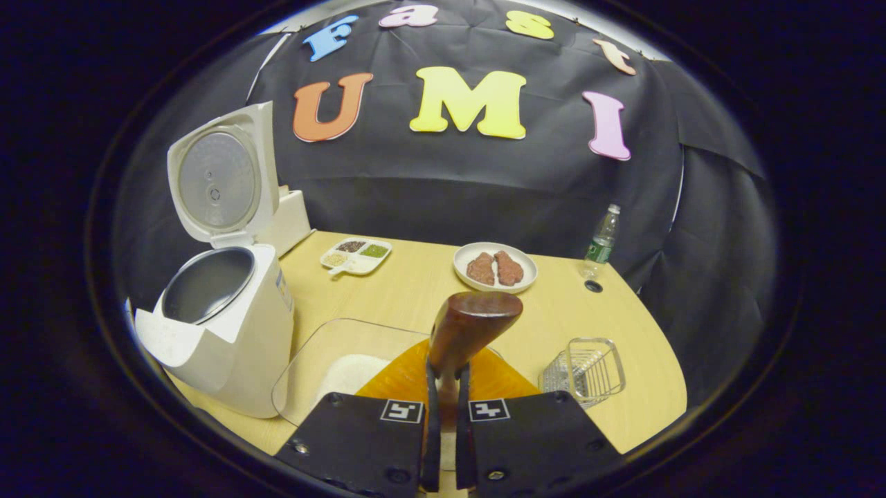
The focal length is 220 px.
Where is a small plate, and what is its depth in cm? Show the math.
Pixel: (468, 251)
Edge pixels: (453, 262), (537, 271)
Size in the image = √((537 − 453)² + (271 − 262)²) = 84 px
Actual size ≈ 20.4 cm
Depth = focal length × actual size ÷ size in the image = 220 × 20.4 ÷ 84 = 53.4 cm
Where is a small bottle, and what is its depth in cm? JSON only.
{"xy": [607, 229], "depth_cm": 43.7}
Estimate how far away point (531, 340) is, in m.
0.328
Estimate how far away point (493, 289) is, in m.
0.444
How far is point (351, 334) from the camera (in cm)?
32.1
